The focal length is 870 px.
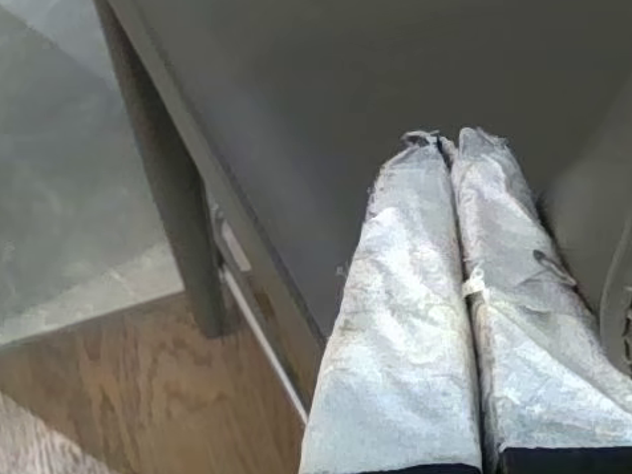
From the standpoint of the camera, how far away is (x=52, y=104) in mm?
983

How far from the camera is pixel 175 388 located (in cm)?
85.2

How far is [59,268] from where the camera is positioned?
89.8cm

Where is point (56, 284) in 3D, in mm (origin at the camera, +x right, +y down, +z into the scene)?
(-259, 47, 891)

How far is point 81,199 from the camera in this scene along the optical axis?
0.933m

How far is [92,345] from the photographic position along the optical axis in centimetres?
86.5

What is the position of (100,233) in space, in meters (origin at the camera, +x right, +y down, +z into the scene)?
(-0.223, -0.005, 0.919)

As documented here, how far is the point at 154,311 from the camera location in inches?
34.82

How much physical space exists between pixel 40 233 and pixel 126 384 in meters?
0.189

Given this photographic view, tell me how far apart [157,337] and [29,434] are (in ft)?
0.476

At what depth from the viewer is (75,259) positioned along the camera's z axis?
904 mm

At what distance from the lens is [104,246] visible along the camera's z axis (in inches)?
35.91

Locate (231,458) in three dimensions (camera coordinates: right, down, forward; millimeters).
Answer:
(-78, 209, 829)

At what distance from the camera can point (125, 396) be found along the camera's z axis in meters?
0.845
